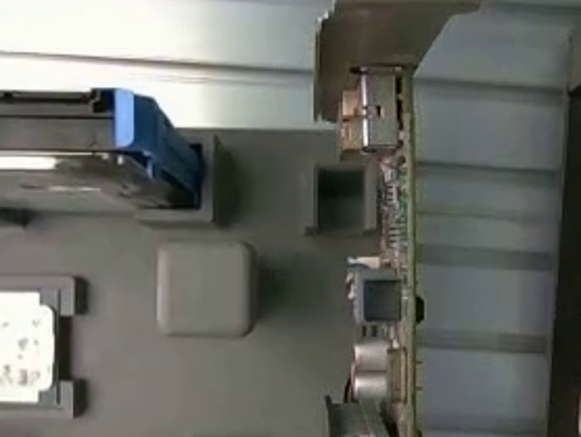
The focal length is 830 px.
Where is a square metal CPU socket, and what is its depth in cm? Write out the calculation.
Pixel: (13, 318)
Edge pixels: (17, 279), (17, 410)
Size in pixels = 410 - 279 = 131 px
Actual size ≈ 6.0 cm
Depth = focal length * actual size / size in pixels = 830 * 6.0 / 131 = 38.0 cm
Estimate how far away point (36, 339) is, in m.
0.37
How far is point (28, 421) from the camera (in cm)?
38.5
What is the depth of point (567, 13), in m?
0.39
